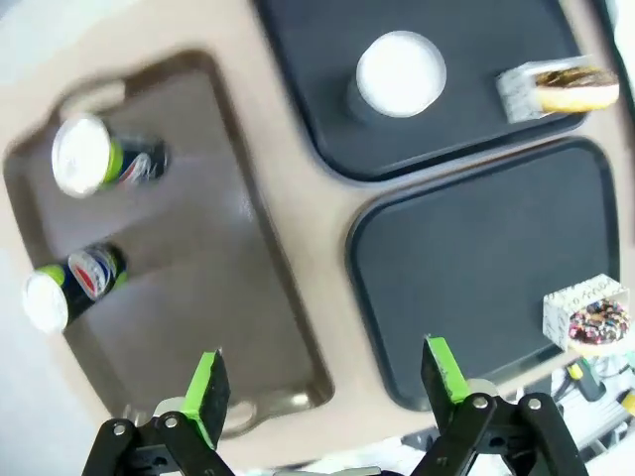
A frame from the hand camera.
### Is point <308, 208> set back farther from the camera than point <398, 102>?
yep

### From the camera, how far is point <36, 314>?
23 centimetres

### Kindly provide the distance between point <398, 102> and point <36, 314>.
31 centimetres

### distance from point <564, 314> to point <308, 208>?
30 centimetres

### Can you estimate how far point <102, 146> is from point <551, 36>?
44 centimetres

